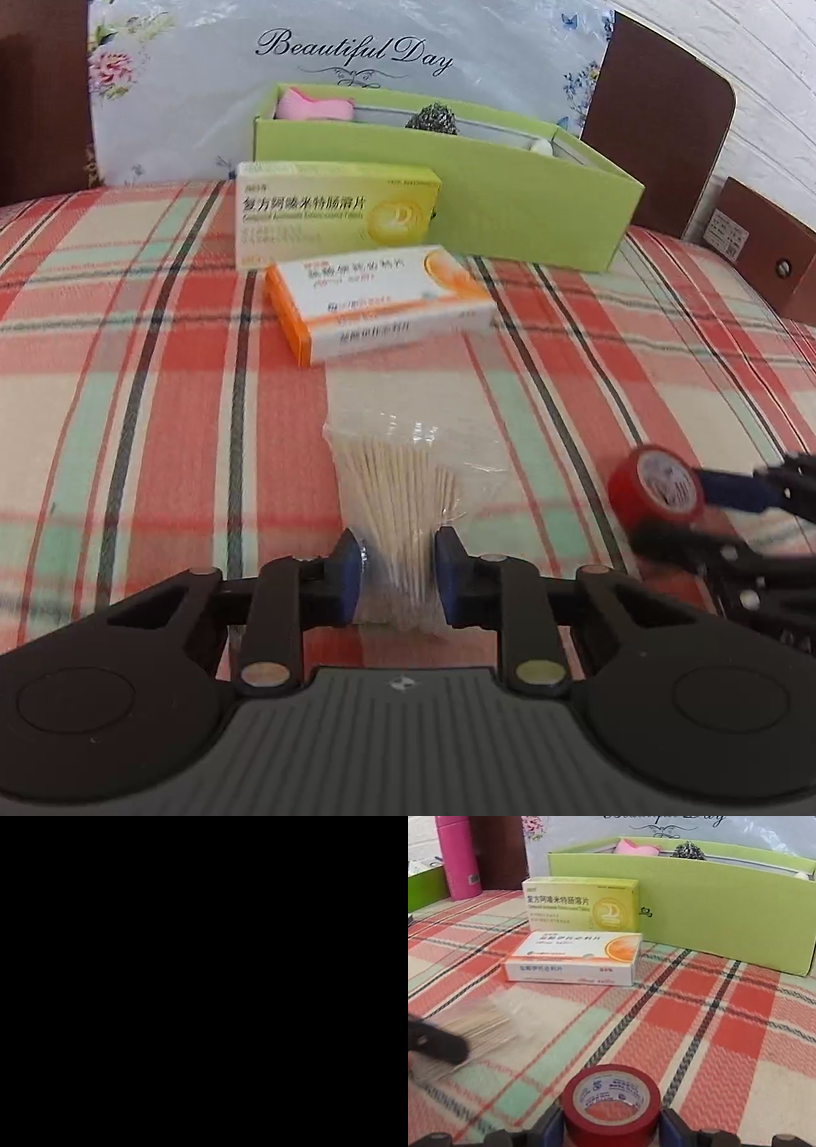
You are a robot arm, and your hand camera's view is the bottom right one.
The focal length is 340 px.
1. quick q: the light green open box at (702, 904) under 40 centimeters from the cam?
Yes.
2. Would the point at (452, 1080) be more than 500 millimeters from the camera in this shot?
No.
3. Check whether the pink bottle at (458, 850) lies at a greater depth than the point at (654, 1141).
Yes.
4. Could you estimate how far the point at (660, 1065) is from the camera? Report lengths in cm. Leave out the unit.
20.0
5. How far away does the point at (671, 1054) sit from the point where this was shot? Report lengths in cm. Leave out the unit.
20.9
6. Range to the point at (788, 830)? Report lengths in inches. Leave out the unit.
14.2
